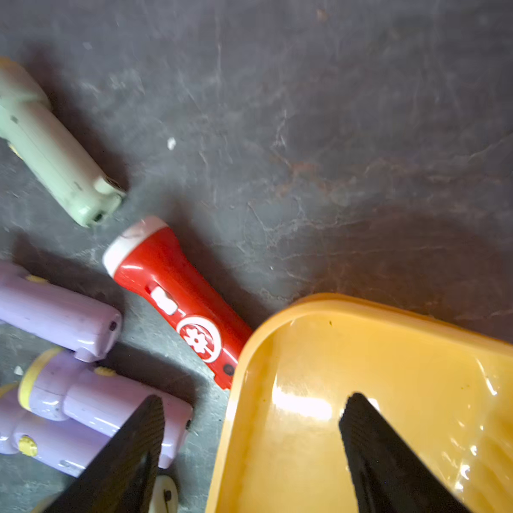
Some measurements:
Which of the pale green flashlight at pixel column 3, row 95 or the red flashlight at pixel column 145, row 262 could be slid right, as the camera sees it, without getting any closer to the other?
=> The red flashlight.
Which piece, right or left, would the red flashlight at pixel column 145, row 262 land in if the picture were sliced top to bottom at a point between the pale green flashlight at pixel column 3, row 95 and the red flashlight at pixel column 145, row 262?
=> Right.
Trimming the image from the top edge downward, which of the red flashlight at pixel column 145, row 262 or the pale green flashlight at pixel column 3, row 95 stays visible longer?
=> The red flashlight.
